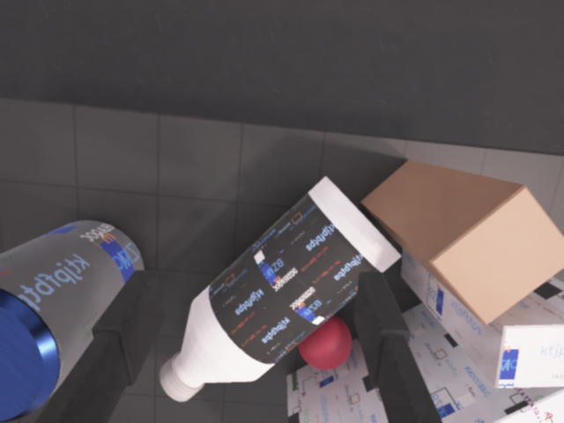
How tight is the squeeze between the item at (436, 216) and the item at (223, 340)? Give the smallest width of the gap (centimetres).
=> 0.5
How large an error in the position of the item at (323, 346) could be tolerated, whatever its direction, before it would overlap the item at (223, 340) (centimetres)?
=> 0.6
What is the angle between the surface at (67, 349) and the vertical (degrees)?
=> 0
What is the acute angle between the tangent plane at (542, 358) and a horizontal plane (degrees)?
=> 0
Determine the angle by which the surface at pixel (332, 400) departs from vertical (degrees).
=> 0
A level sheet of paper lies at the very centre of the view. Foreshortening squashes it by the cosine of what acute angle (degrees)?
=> 13
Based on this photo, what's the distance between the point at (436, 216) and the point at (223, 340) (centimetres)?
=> 13.5
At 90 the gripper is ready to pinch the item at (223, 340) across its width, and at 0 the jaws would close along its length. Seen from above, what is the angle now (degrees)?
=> 44
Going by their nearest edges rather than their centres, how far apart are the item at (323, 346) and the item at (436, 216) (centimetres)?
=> 7.0
